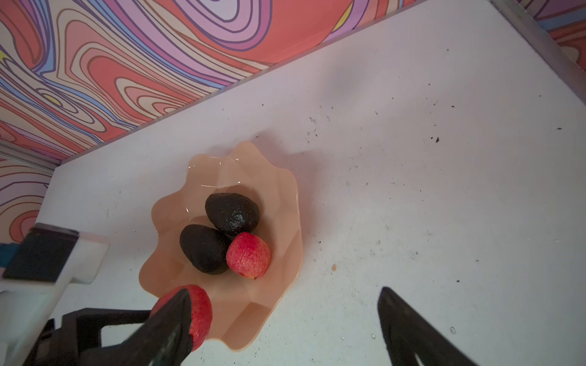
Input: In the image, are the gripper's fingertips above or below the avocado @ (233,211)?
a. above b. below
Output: b
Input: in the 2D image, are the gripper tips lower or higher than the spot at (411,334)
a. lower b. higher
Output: b
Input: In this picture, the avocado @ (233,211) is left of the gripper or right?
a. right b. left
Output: b
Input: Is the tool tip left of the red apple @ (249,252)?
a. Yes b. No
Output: b
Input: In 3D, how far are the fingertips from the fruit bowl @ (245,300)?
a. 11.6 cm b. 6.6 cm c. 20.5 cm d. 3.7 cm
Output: c
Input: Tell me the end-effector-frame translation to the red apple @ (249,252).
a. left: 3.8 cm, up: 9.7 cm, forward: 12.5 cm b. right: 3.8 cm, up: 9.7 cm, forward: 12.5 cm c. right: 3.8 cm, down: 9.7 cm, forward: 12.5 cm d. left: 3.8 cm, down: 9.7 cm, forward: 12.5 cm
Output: d
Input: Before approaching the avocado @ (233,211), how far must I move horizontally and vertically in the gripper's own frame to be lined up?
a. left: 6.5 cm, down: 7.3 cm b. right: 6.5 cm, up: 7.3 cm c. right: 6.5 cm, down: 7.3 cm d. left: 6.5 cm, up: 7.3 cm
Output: a
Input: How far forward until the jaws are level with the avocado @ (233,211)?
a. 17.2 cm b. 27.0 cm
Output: a
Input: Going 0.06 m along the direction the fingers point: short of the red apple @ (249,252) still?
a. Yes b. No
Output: a
